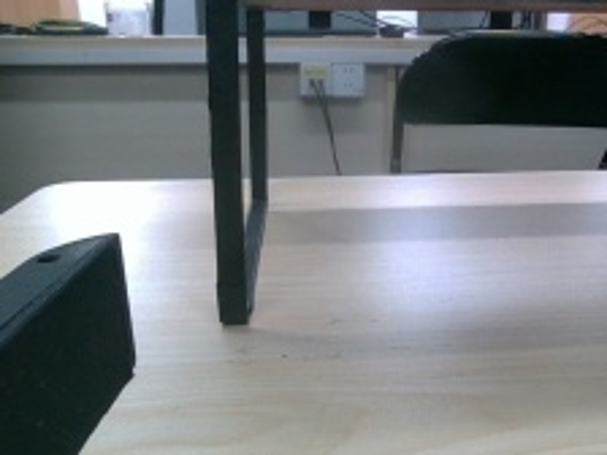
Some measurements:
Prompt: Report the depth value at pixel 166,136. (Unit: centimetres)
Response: 140.1

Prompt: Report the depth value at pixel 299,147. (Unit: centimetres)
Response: 141.4

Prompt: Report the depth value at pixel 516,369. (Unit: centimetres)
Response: 18.8

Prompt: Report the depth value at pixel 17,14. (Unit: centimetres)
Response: 328.1

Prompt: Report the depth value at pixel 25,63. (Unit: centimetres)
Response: 136.1

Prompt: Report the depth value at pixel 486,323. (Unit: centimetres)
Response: 22.1

